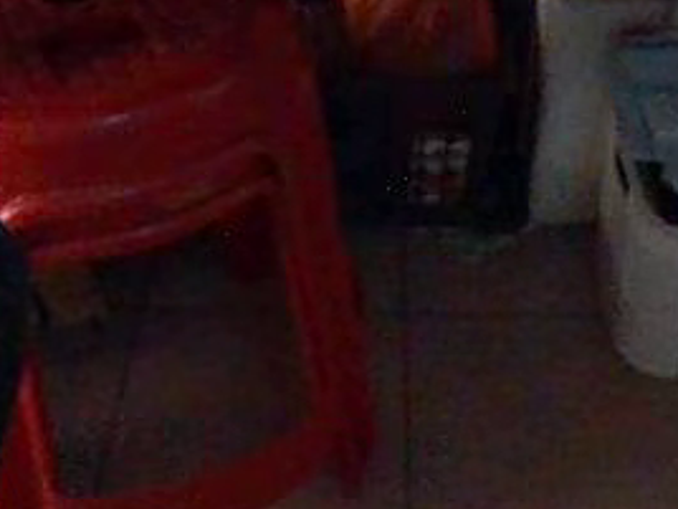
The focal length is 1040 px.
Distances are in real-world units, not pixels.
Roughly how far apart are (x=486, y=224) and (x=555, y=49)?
223mm

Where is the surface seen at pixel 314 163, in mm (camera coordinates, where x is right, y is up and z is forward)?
(-17, 62, 695)

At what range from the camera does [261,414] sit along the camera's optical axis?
3.186 ft

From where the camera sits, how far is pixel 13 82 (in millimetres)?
589

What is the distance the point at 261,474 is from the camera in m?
0.788

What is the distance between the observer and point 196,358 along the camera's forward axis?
1.017 metres

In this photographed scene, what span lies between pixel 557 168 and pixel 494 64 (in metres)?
0.130

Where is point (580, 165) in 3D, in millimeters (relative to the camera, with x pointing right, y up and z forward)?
(248, 92, 1068)

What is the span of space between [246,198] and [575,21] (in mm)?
450

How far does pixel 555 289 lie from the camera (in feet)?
3.492

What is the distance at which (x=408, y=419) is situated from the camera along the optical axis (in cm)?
96.1

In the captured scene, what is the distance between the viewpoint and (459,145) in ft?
3.533

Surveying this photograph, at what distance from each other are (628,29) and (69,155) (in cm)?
57.7

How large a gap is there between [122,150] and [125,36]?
0.266ft

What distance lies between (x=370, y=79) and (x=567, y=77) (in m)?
0.191

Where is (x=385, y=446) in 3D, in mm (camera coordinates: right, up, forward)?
(41, -174, 942)

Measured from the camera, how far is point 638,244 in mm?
882

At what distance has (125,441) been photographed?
955mm
